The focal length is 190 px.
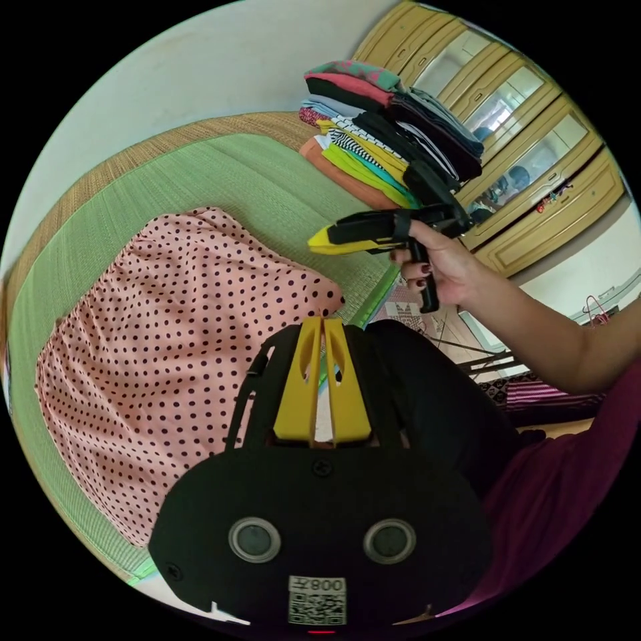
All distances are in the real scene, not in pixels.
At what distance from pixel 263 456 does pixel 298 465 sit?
0.037 ft

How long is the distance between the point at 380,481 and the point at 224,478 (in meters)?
0.047

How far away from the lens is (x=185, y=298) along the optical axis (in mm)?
274

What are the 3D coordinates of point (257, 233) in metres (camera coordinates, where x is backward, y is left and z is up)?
(-0.379, 0.145, 0.210)

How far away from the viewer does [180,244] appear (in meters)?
0.288

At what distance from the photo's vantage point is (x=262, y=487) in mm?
41

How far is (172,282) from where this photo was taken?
0.268 metres

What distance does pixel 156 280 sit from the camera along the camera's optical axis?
25.4cm

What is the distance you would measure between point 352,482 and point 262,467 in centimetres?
2.7

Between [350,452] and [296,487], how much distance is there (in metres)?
0.020

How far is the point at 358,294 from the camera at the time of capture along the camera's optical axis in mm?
400

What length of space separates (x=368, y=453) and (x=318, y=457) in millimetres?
16

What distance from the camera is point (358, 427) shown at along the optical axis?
2.51 inches

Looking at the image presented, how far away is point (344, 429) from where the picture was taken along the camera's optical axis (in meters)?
0.063

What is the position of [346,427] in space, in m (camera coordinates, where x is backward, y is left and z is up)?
(-0.064, -0.009, -0.037)

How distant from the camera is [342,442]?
61 millimetres

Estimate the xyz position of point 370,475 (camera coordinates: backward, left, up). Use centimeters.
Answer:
(-4.4, -1.4, -4.4)
